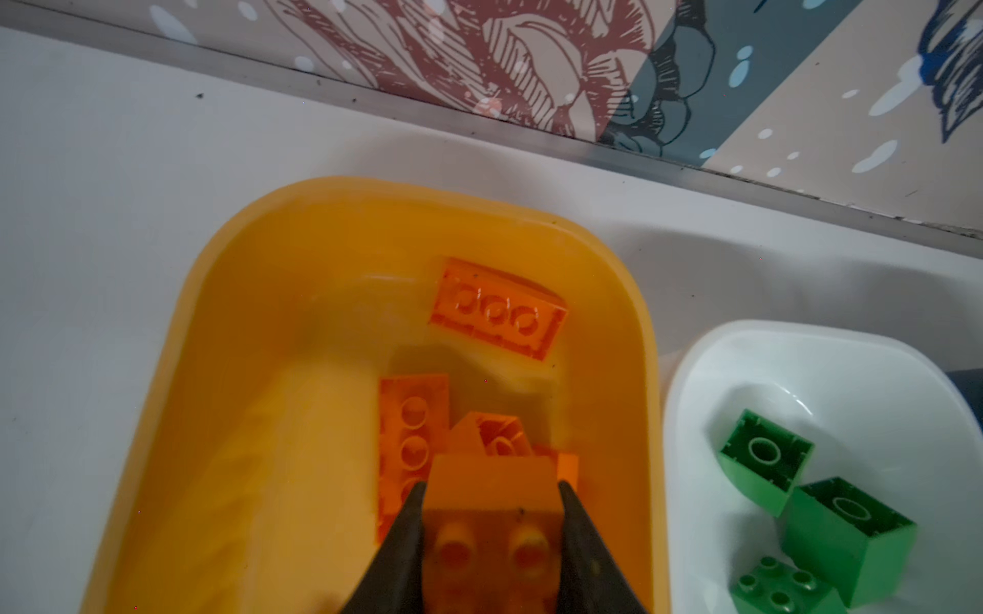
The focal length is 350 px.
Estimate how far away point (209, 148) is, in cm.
18.3
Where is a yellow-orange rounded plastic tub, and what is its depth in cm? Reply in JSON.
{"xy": [240, 527], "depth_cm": 14.0}
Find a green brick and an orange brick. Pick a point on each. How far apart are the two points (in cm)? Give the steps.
Green brick: pixel (763, 457), depth ~ 18.3 cm
Orange brick: pixel (493, 305), depth ~ 16.4 cm
Offset in the image plane ~ 16.2 cm
Depth offset = 18.3 - 16.4 = 1.9 cm
Distance = sqrt(offset in the image plane**2 + depth offset**2) = sqrt(16.2**2 + 1.9**2) = 16.3 cm
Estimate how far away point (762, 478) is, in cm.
17.1
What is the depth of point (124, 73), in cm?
18.3
